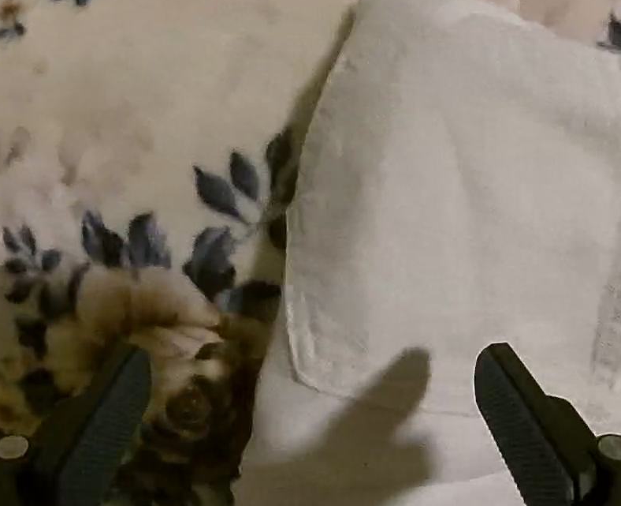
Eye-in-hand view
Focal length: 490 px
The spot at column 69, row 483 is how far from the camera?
0.07m
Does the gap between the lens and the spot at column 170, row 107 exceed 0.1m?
Yep
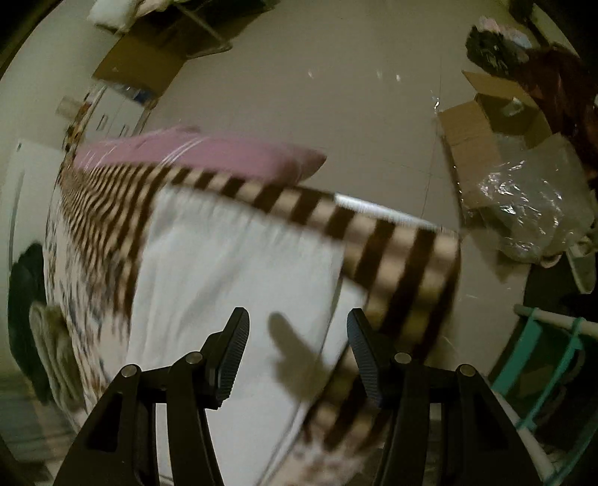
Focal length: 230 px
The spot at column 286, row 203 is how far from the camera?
0.13m
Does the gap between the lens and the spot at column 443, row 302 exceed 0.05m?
Yep
